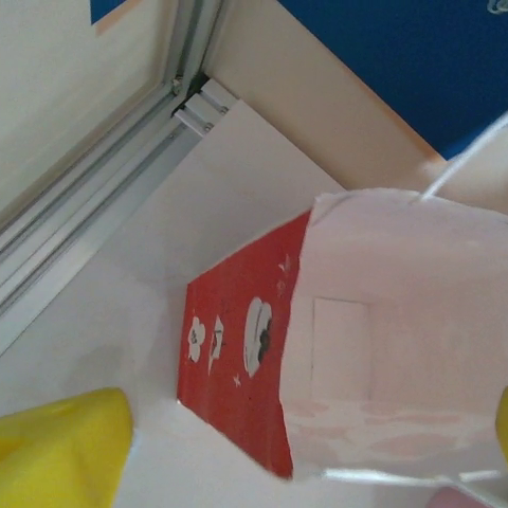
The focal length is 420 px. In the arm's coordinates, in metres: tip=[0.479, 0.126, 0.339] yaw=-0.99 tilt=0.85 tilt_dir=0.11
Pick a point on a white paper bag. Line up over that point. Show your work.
White paper bag: pixel (443, 318)
Spot straight below the gripper: (150, 384)
Error right in the picture ≈ 0.236 m
Error up in the picture ≈ 0.055 m
Picture right, in the arm's axes = (cos(yaw), sin(yaw)) = (cos(-0.99), sin(-0.99)) = (0.549, -0.836)
Picture up, in the arm's axes = (-sin(yaw), cos(yaw)) = (0.836, 0.549)
Move = error right * picture right + error up * picture up = 0.236 * (0.549, -0.836) + 0.055 * (0.836, 0.549) = (0.176, -0.167) m
New position = tip + move = (0.479, 0.126) + (0.176, -0.167) = (0.655, -0.041) m
Distance to move = sqrt(0.176^2 + (-0.167)^2) = 0.243 m
Lined up before the move (within 0.02 m)? 0.243 >= 0.02, so no
